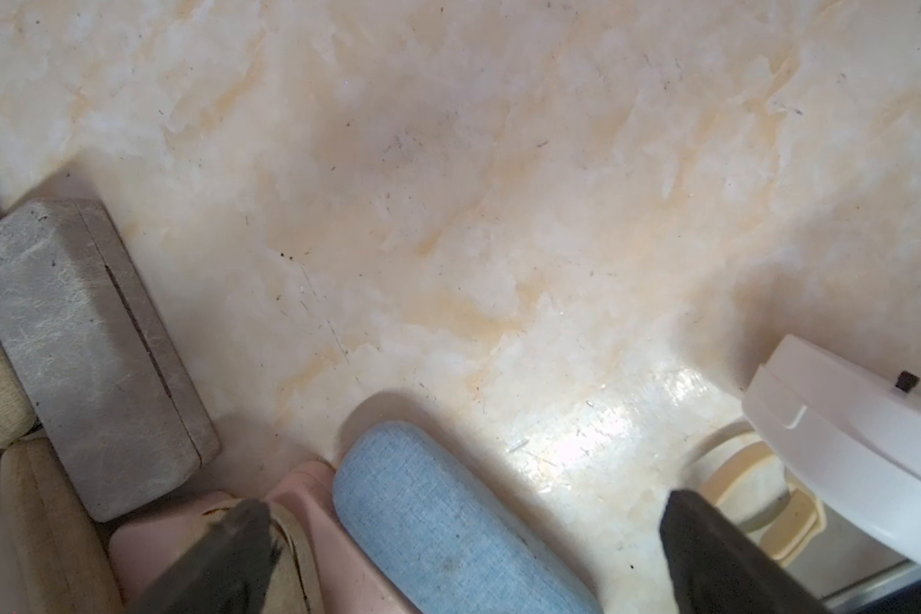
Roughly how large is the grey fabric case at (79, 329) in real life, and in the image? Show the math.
Physical size ≈ 16.2 cm
Edges: (19, 208), (162, 495)
Size in the image = √((162 − 19)² + (495 − 208)²) = 321 px
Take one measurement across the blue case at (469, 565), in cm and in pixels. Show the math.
Physical size ≈ 6.4 cm
Edges: (423, 613), (517, 518)
Size in the image = √((517 − 423)² + (613 − 518)²) = 134 px
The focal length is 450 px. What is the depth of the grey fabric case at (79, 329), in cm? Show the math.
Distance from the camera = focal length × physical size ÷ size in the image = 450 × 16.2 ÷ 321 = 22.7 cm
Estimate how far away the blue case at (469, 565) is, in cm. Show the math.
Distance from the camera = focal length × physical size ÷ size in the image = 450 × 6.4 ÷ 134 = 21.5 cm
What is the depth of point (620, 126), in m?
0.220
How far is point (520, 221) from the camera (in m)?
0.232
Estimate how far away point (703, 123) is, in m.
0.214
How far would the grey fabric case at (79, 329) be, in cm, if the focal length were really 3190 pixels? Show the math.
Distance from the camera = focal length × physical size ÷ size in the image = 3190 × 16.2 ÷ 321 = 161.0 cm
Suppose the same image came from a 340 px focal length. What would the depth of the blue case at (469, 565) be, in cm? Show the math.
Distance from the camera = focal length × physical size ÷ size in the image = 340 × 6.4 ÷ 134 = 16.2 cm
